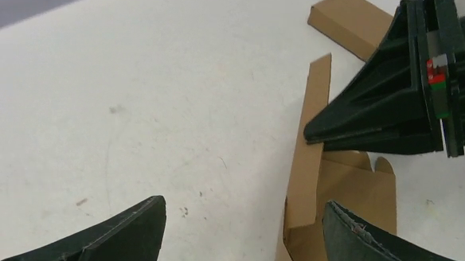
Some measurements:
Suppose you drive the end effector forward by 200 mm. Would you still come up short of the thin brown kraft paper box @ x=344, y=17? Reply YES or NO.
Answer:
YES
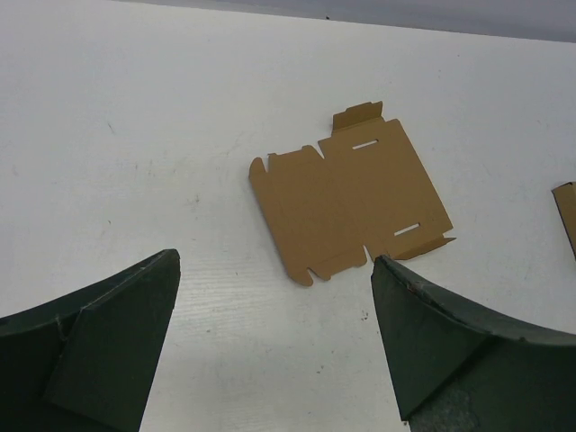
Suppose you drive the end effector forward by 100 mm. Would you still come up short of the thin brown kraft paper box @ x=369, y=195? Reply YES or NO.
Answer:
YES
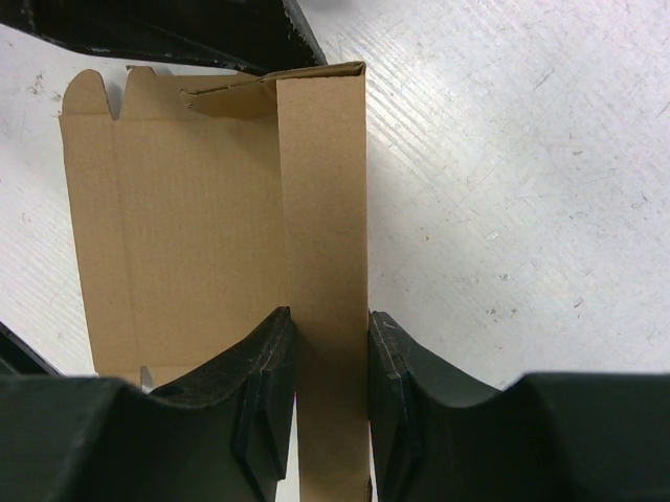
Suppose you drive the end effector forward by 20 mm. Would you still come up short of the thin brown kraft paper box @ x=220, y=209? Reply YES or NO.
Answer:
YES
